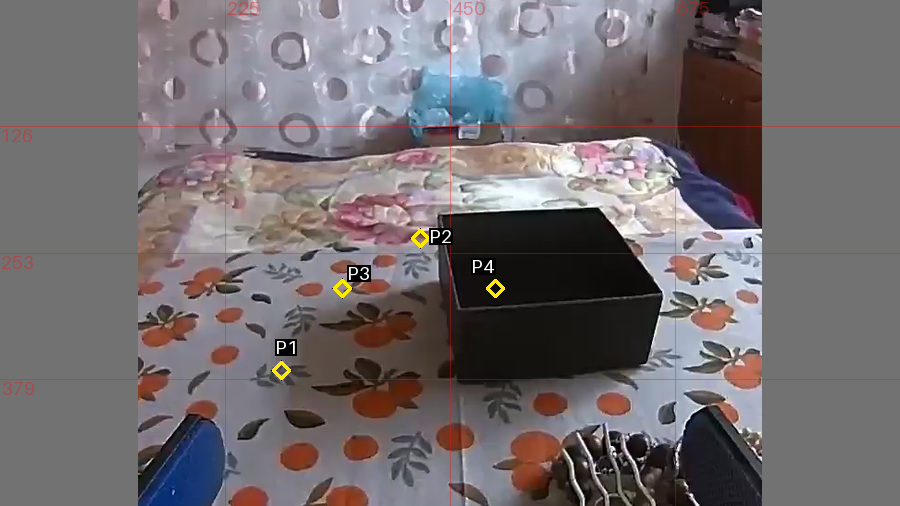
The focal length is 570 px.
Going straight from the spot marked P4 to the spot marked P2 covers 28.5 inches.
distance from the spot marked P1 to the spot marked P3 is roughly 4.1 inches
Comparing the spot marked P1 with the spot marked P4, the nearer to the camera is the spot marked P1.
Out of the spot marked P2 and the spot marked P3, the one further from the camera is the spot marked P2.
